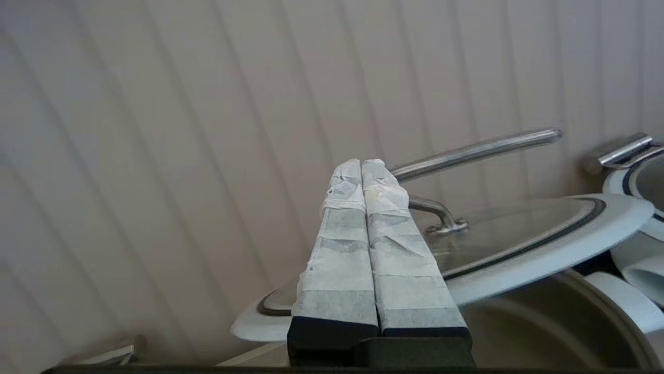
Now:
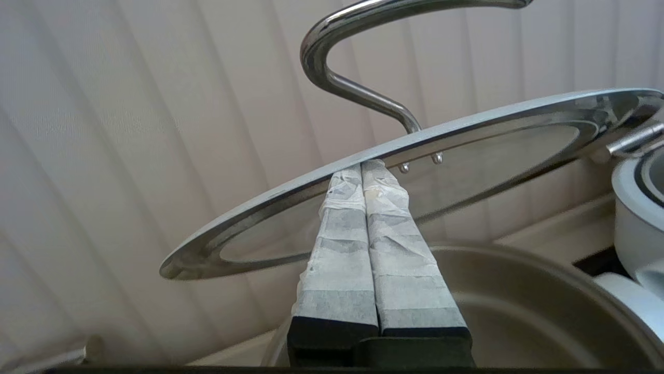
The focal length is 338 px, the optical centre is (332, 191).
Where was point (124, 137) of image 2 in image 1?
[168, 159]
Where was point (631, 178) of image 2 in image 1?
[619, 185]
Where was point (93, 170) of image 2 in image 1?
[141, 187]
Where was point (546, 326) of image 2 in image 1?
[544, 321]
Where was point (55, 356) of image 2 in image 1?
[105, 353]
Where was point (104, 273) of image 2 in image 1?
[146, 279]
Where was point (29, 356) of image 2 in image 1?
[80, 354]
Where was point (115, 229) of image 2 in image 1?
[158, 240]
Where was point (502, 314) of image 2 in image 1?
[504, 311]
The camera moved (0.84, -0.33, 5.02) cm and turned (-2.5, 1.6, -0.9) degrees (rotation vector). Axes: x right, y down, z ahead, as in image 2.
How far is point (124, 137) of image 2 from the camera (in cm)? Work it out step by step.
Match in image 1: (168, 159)
Lens distortion: small
Without the rotation = (168, 159) rotated by (2.5, -1.6, 0.9) degrees = (156, 141)
Parallax in x = 156 - 124 = 32 px
Pixels from centre = 156 - 332 = -176 px
Depth = (focal length * move right - pixels from centre * move ahead) / parallax = (338 * 0.84 - (-176) * 5.02) / 32 = (283.92 - (-883.52)) / 32 = 1167.44 / 32 = 36.5 cm
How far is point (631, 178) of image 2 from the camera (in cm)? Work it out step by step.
Match in image 1: (619, 185)
Lens distortion: small
Without the rotation = (619, 185) rotated by (2.5, -1.6, 0.9) degrees = (604, 175)
Parallax in x = 604 - 631 = -27 px
Pixels from centre = 604 - 332 = 272 px
Depth = (focal length * move right - pixels from centre * move ahead) / parallax = (338 * 0.84 - 272 * 5.02) / (-27) = (283.92 - 1365.44) / (-27) = -1081.52 / (-27) = 40.1 cm
